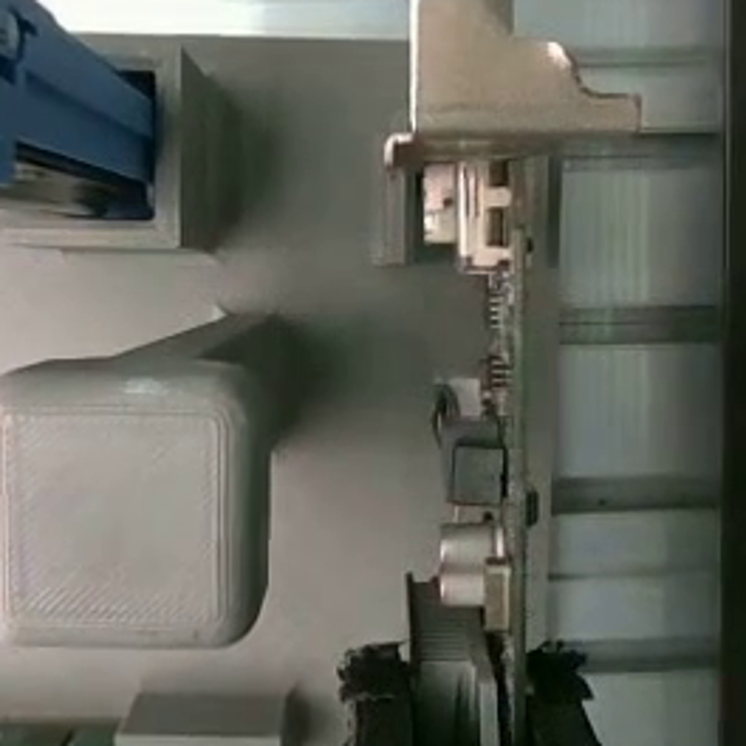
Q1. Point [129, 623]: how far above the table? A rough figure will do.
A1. It's 14 cm up.

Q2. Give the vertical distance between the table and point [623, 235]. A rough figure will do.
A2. It's 0 cm up.

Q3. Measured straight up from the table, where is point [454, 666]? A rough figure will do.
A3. It's 11 cm up.

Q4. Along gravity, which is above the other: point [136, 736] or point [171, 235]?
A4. It's point [171, 235].

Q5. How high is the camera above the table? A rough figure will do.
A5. It's 25 cm up.

